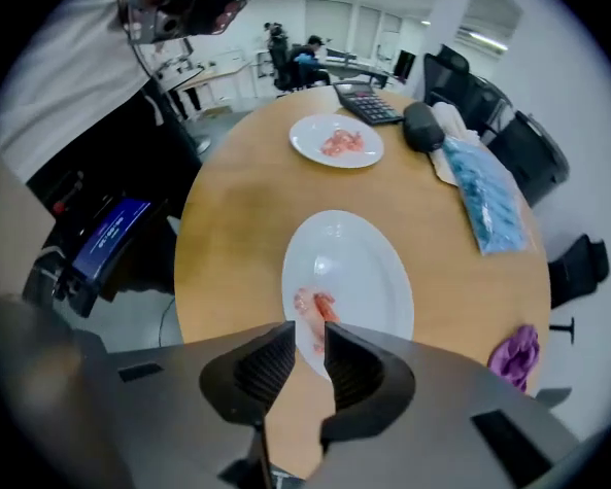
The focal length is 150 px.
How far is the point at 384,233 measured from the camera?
17.4 cm

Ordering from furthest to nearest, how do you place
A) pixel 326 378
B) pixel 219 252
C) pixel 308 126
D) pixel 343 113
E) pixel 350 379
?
pixel 343 113, pixel 308 126, pixel 219 252, pixel 326 378, pixel 350 379

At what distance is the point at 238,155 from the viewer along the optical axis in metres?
0.219

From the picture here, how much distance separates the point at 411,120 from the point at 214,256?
0.391m

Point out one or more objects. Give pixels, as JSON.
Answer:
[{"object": "purple cloth", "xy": [516, 354]}]

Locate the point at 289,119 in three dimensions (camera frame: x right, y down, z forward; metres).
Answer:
(-0.034, -0.243, 0.256)

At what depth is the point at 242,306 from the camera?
14.8 cm

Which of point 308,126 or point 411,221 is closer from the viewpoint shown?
point 411,221

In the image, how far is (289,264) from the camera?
0.150 metres

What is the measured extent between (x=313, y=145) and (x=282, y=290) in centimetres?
21.6

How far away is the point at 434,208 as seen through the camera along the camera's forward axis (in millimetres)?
190

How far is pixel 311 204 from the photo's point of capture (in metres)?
0.187

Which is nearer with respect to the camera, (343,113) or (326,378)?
(326,378)

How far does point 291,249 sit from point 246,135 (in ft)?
0.781

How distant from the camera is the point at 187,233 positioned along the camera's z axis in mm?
176

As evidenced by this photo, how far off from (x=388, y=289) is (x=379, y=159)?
0.205 metres

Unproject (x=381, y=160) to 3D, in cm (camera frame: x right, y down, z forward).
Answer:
(12.3, -13.8, 21.9)

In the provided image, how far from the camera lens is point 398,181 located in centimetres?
20.4
